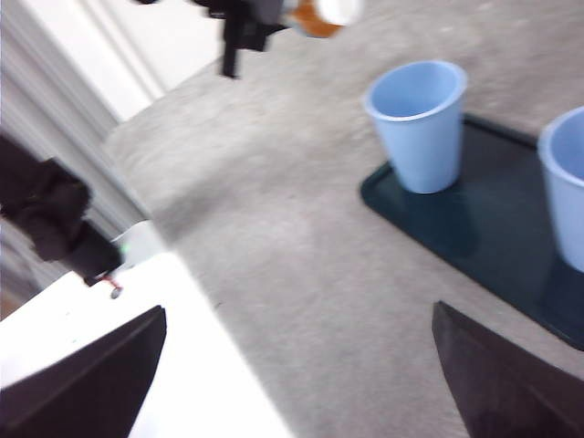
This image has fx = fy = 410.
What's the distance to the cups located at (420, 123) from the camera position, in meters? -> 0.343 m
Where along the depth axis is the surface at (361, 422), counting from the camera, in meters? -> 0.310 m
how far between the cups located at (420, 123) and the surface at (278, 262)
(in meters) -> 0.202 m
